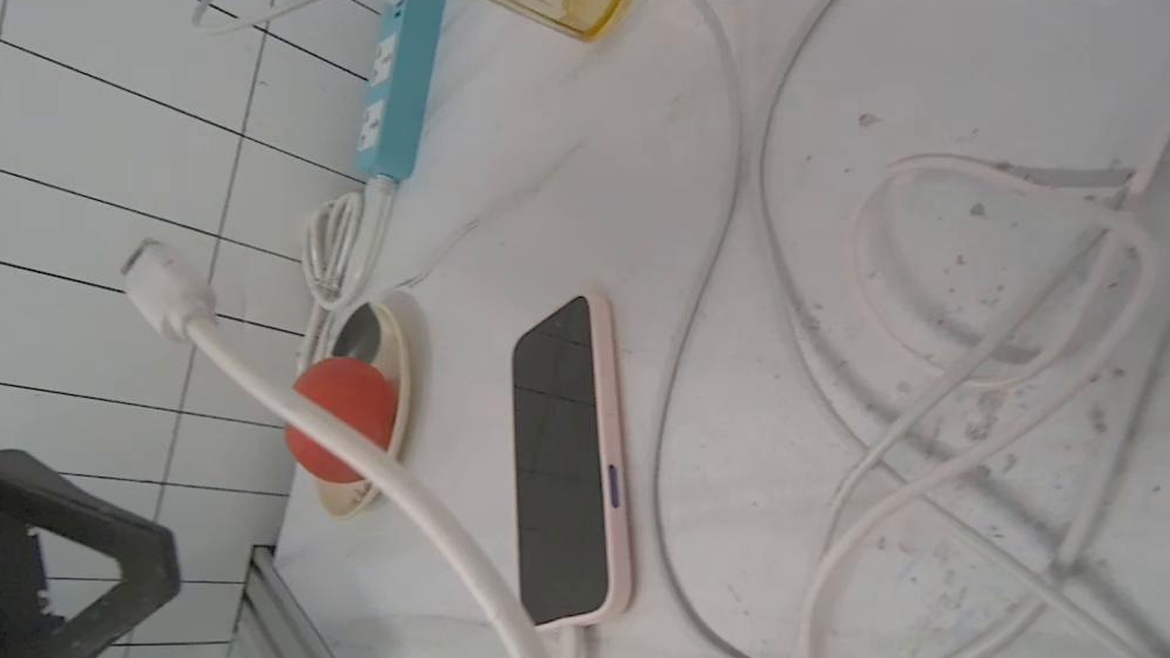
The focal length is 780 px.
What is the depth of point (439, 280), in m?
0.548
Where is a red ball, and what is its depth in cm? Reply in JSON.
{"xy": [341, 384], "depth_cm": 53.1}
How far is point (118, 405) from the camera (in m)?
0.652
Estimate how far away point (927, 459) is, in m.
0.256
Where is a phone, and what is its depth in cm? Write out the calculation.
Location: (573, 538)
Opposite edges: (562, 307), (577, 623)
Apparent size = √((577 - 562)² + (623 - 307)²) = 316 px
True size ≈ 14.9 cm
Depth = focal length × true size / apparent size = 780 × 14.9 / 316 = 36.8 cm
